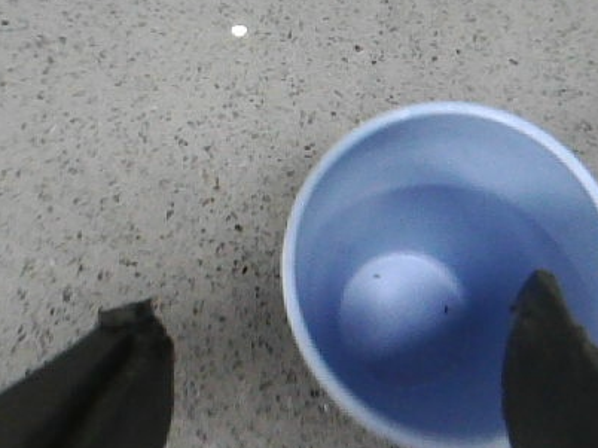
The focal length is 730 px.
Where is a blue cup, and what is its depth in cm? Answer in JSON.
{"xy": [423, 221], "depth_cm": 24.6}
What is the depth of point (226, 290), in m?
0.268
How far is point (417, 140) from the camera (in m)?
0.189
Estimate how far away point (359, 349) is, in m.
0.263
